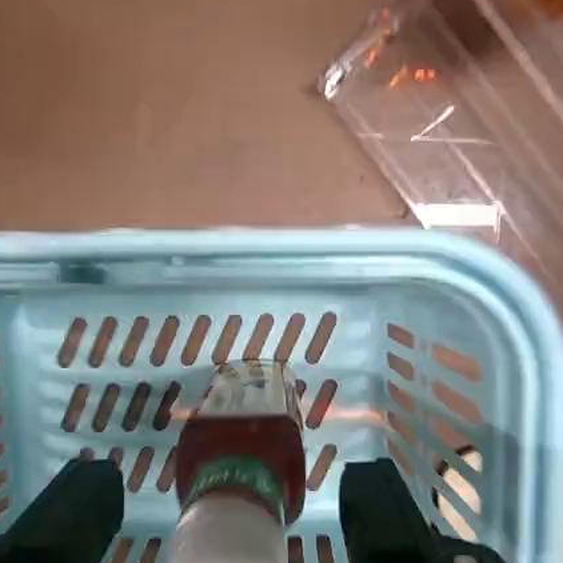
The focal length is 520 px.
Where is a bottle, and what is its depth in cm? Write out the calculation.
Location: (239, 451)
Edges: (177, 487), (303, 498)
Apparent size = sqrt((303 - 177)^2 + (498 - 487)^2) = 126 px
Actual size: about 5.7 cm
Depth = focal length * actual size / apparent size = 520 * 5.7 / 126 = 23.5 cm
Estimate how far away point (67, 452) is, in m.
0.371
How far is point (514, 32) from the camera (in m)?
0.274
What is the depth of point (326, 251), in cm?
17.7
